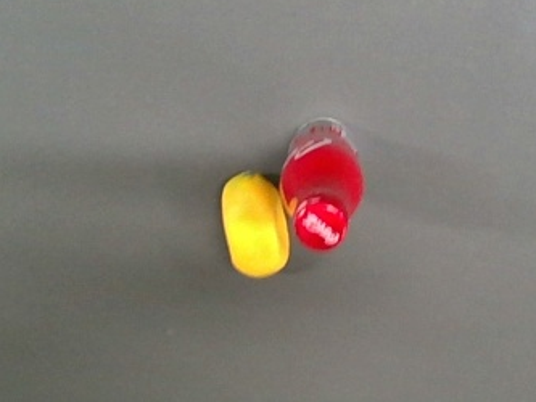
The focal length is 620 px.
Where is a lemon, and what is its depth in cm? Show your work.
Position in the image: (255, 222)
Edges: (246, 172), (264, 277)
Apparent span = √((264 - 246)² + (277 - 172)²) = 107 px
Actual span ≈ 8.0 cm
Distance = focal length × actual span / apparent span = 620 × 8.0 / 107 = 46.4 cm
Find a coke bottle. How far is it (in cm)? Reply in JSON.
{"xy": [321, 187], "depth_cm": 33.1}
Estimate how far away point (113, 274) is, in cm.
50.8
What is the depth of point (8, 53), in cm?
45.2
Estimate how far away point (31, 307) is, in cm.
51.7
